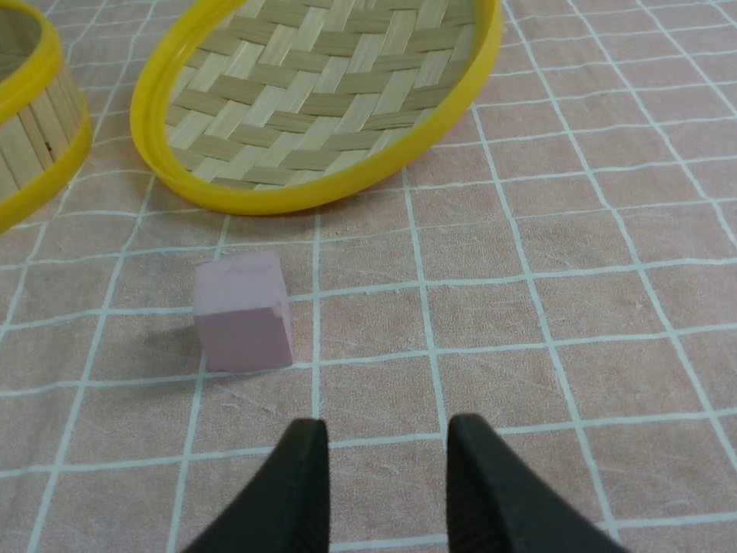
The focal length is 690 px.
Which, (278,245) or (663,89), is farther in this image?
(663,89)

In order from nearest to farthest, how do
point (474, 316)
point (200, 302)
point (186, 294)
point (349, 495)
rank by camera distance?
point (349, 495) < point (200, 302) < point (474, 316) < point (186, 294)

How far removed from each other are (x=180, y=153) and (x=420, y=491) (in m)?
0.261

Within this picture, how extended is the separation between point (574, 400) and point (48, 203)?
0.994 feet

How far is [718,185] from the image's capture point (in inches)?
13.88

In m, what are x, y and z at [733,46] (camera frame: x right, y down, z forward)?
(0.237, -0.149, 0.462)

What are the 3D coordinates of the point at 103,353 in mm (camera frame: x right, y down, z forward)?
(-115, 33, 300)

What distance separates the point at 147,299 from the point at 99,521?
0.369 feet

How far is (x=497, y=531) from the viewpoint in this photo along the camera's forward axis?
0.081m

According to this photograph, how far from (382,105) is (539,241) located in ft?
0.399

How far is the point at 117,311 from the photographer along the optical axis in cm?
31.9

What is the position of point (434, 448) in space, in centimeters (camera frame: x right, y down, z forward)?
(2.4, 6.2, 25.1)

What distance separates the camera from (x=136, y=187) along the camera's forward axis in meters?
0.398

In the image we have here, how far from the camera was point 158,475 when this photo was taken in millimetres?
252

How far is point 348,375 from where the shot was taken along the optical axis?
0.919ft

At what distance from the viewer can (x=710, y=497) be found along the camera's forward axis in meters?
0.228

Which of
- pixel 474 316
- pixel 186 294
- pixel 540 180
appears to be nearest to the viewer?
pixel 474 316

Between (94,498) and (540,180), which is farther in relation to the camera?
(540,180)

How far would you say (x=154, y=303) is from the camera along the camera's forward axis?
0.321 meters

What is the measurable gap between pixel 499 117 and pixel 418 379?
210 mm

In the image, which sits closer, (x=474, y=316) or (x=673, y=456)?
(x=673, y=456)

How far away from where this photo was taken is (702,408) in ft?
0.836

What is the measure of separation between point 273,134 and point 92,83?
0.185 meters
